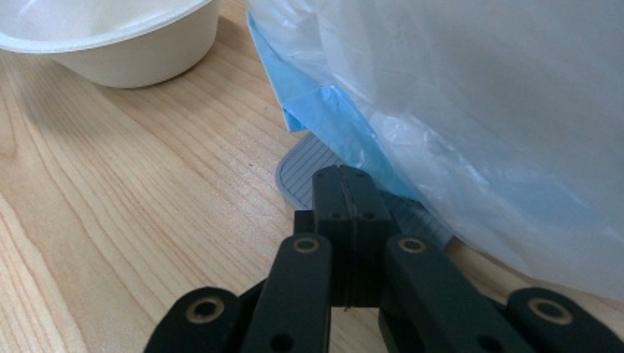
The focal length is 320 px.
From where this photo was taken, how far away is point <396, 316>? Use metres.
I'd estimate 0.072 metres.
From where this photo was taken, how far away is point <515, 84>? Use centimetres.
6.2 centimetres or so.
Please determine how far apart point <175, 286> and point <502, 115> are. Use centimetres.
Roughly 11.5 centimetres in a straight line.
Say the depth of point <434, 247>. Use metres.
The depth is 0.070 metres.
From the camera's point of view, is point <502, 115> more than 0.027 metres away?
yes
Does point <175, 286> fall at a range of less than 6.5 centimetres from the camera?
no
